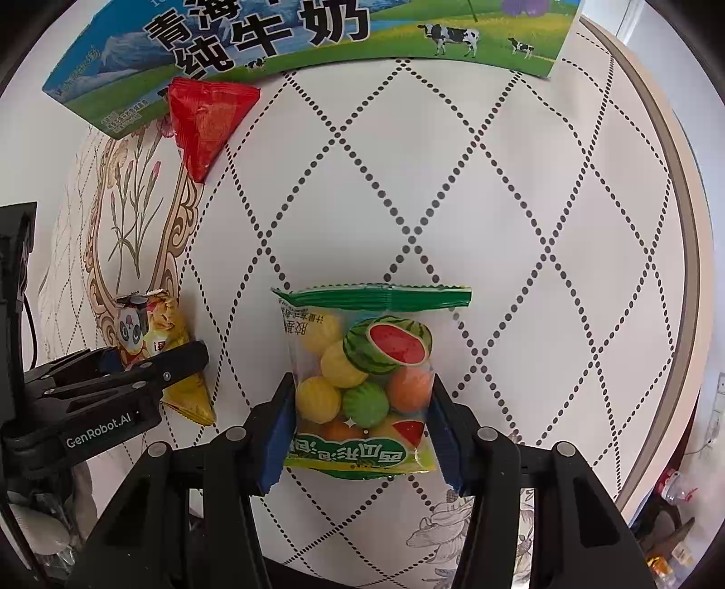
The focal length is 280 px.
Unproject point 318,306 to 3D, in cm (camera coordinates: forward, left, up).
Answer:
(9.3, 1.5, 0.0)

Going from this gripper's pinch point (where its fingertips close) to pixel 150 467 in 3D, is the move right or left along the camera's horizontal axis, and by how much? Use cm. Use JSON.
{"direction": "left", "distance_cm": 6.1}

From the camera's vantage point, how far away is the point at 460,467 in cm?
6.5

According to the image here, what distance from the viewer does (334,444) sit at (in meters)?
0.09

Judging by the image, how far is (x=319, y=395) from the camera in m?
0.09

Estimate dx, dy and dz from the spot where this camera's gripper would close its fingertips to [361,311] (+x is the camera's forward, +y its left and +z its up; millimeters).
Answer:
(-38, 1, 35)

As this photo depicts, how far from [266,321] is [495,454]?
11.9cm

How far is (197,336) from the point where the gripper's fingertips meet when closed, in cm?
10.9

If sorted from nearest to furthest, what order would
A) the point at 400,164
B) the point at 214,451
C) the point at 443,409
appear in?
the point at 214,451 → the point at 443,409 → the point at 400,164

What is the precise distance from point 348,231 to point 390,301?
48 mm

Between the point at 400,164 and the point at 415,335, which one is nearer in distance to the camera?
the point at 415,335

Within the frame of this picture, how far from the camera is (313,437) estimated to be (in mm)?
93

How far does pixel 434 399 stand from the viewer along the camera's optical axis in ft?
0.31

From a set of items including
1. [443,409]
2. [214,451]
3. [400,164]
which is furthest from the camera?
[400,164]

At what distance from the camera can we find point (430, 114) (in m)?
0.11

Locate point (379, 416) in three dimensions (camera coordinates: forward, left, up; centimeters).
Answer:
(9.2, -0.6, -3.8)

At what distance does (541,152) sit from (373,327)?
115 mm

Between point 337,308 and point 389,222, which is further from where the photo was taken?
point 389,222

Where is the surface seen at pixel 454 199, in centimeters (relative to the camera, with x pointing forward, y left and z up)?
(11.1, -4.0, 4.7)

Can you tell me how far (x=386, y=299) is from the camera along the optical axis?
0.09m

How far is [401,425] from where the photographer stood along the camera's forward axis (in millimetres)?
93

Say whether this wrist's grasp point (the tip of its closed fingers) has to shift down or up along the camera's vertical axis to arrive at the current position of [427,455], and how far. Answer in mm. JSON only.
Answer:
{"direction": "down", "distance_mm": 21}

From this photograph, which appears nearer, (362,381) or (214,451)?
(214,451)

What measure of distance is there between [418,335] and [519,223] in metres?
0.07

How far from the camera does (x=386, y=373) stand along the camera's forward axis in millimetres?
91

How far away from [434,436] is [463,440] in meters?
0.02

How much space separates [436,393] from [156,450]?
98 millimetres
